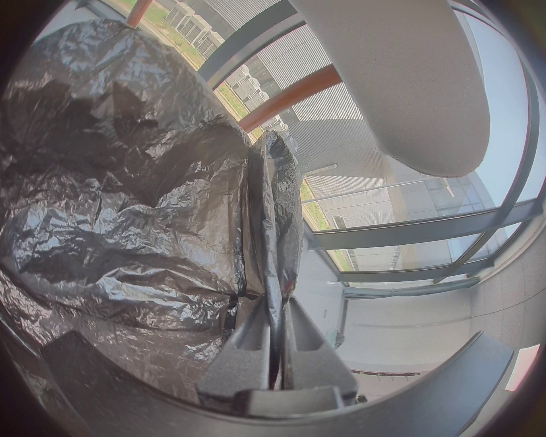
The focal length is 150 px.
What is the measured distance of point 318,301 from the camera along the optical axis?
157.9 cm

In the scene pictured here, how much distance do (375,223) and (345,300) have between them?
2426 mm

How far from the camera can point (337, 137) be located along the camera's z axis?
64.7 cm

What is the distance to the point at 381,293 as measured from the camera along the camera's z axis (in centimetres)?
232.4

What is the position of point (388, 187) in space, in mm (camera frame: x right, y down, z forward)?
(746, -201, 796)

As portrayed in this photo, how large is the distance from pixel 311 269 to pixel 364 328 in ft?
7.581

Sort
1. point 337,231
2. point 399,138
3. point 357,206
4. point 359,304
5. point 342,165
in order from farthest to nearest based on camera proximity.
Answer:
1. point 359,304
2. point 337,231
3. point 357,206
4. point 342,165
5. point 399,138

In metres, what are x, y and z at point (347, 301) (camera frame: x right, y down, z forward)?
(1.587, 1.760, 2.695)

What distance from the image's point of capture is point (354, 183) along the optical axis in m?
0.855

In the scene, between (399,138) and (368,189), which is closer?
(399,138)

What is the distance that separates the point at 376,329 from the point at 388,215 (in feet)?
8.761

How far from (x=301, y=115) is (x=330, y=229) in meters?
1.045

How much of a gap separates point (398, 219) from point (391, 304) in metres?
2.430

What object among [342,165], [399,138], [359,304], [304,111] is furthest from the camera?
[359,304]

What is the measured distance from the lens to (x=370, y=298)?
2434mm

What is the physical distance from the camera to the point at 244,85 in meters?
0.524

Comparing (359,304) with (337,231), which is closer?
(337,231)

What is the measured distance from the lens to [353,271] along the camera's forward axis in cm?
227.7

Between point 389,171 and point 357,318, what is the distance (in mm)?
3051

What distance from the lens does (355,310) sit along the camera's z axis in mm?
2521

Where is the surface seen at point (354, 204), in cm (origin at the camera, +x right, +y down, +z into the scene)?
(60.9, -10.2, 101.6)

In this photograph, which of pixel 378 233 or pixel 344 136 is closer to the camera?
pixel 344 136

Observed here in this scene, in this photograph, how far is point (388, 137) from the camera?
0.308ft
